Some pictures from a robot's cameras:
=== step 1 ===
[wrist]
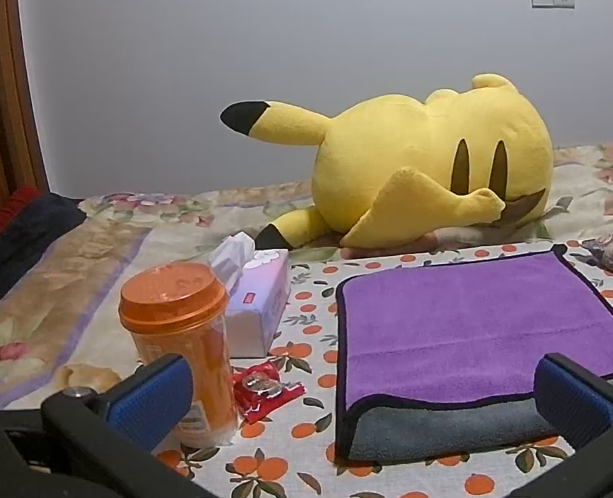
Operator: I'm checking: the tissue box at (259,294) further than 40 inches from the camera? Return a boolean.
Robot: false
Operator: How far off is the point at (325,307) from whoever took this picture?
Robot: 24.7 inches
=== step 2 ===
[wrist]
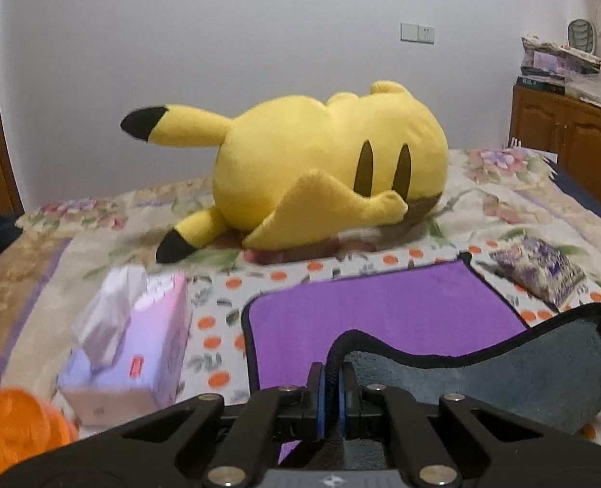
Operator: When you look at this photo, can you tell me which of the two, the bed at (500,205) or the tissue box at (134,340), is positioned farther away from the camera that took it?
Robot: the bed
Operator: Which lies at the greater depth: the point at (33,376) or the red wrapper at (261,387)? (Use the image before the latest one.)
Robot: the point at (33,376)
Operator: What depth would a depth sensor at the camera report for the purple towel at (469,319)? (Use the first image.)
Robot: 21.5 inches
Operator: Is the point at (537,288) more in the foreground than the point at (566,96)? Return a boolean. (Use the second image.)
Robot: true
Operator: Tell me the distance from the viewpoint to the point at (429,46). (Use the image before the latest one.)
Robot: 69.5 inches
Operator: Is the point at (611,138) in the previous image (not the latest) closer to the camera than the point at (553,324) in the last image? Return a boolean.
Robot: false
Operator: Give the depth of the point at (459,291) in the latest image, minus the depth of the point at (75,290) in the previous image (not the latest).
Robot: -13.0 inches
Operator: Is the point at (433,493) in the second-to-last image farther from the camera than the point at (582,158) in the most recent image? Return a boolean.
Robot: false
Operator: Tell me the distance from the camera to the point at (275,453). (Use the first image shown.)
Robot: 15.8 inches
